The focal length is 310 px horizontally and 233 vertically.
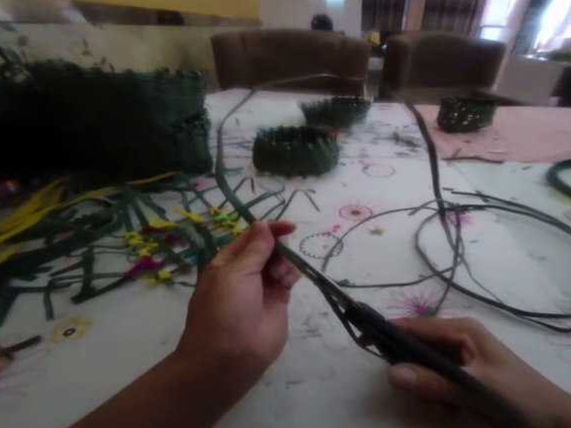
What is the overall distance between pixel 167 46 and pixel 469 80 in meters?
1.451

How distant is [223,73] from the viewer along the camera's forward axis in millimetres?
1493

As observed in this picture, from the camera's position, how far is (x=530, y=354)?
254mm

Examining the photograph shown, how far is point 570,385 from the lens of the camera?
230mm

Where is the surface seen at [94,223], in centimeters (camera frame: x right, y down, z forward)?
(-25.2, 1.2, 50.1)

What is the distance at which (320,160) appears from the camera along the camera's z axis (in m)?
0.550

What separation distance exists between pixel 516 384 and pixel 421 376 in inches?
2.21

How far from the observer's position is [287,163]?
0.543 meters

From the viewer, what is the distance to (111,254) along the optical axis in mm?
443

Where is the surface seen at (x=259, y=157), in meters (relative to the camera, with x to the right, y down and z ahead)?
(-0.042, -0.138, 0.576)

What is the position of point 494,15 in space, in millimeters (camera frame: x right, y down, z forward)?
(3346, -4304, 4037)

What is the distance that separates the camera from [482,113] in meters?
0.723

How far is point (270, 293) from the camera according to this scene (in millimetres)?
263

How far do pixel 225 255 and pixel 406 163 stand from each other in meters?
0.492

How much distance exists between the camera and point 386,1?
3927mm

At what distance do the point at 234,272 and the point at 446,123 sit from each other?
2.679ft
